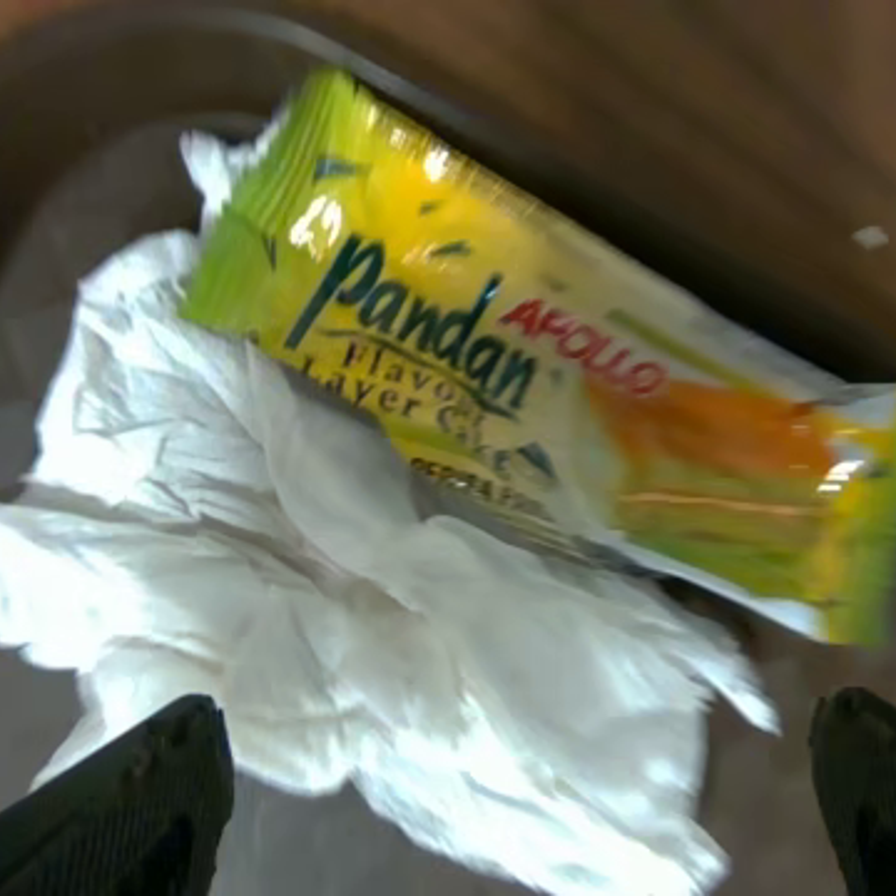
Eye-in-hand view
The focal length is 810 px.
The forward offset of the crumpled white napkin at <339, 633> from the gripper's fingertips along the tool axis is 27 mm.
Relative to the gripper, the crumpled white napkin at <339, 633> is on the left.
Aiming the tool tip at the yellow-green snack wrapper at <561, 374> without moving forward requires 9 mm to the right and 20 mm up.
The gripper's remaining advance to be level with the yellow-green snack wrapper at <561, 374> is 66 mm.
